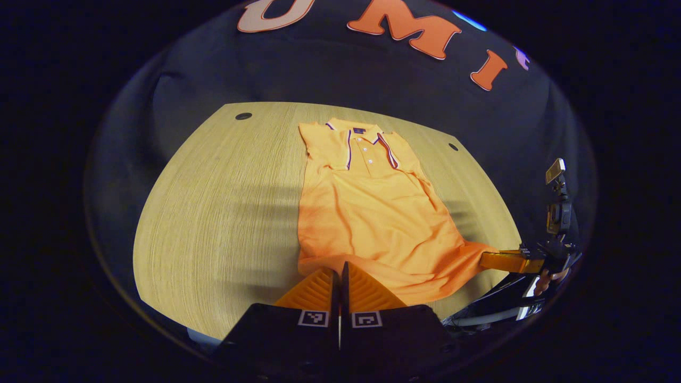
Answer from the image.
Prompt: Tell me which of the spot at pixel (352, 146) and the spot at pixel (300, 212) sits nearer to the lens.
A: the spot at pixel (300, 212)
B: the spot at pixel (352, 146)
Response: A

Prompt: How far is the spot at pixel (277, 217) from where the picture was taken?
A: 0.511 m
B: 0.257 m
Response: B

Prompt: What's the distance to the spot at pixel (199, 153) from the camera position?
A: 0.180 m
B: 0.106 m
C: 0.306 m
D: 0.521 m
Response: C

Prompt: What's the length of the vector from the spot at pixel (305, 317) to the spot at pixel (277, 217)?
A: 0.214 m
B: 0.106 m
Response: A

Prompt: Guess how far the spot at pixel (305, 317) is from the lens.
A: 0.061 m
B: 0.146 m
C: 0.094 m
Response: A

